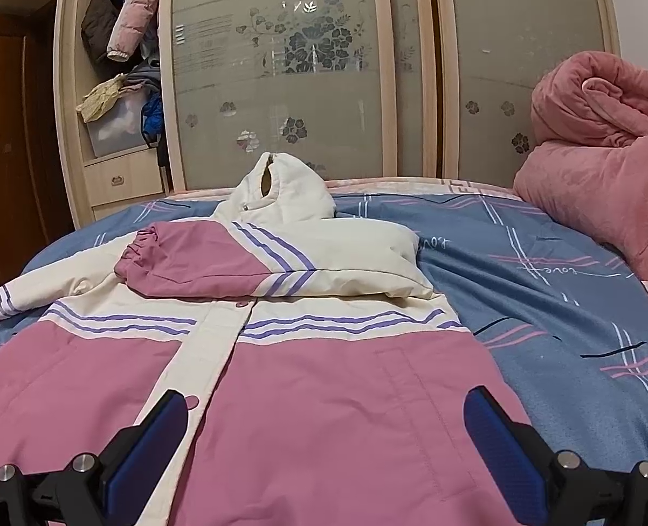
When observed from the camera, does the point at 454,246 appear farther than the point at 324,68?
No

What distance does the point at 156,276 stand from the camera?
40.3 cm

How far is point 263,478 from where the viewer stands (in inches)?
6.37

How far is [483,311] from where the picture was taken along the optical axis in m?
0.342

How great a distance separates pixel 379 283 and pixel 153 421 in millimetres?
291

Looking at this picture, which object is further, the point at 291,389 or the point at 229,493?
the point at 291,389

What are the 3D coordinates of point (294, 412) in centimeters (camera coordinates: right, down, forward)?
(-2.1, 10.2, 21.0)

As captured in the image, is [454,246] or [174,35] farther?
[174,35]

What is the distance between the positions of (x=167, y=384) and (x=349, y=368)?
0.151 metres

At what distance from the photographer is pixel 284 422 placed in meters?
0.202

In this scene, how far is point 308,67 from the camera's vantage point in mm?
986

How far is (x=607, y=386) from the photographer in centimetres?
19.9

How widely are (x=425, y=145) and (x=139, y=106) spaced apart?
1127 millimetres

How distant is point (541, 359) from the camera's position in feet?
0.794

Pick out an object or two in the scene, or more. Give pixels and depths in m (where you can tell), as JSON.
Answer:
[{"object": "rolled pink quilt", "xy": [624, 161]}, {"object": "blue striped sheet", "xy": [576, 323], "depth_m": 0.293}]

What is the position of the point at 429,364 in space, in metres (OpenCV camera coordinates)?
(0.084, 0.079, 0.244)

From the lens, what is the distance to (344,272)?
36.0 cm

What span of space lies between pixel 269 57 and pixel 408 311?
3.397ft
